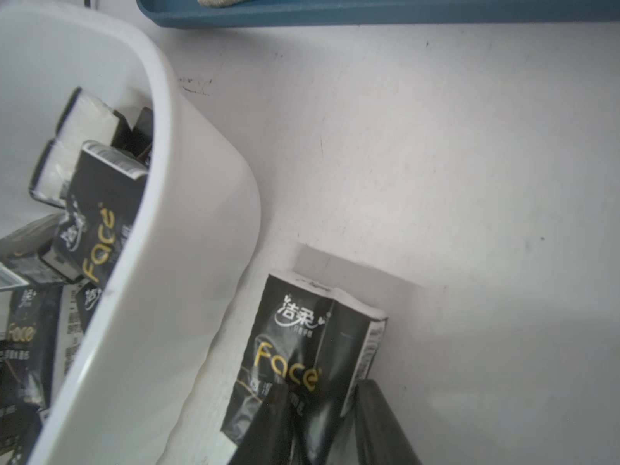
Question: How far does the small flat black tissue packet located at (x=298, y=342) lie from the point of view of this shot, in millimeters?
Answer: 84

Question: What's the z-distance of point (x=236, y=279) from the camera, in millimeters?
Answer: 116

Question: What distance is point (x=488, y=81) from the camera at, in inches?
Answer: 4.1

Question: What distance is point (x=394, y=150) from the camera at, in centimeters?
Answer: 11.0

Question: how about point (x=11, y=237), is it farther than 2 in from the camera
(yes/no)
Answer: Yes

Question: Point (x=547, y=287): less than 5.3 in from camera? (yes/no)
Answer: Yes

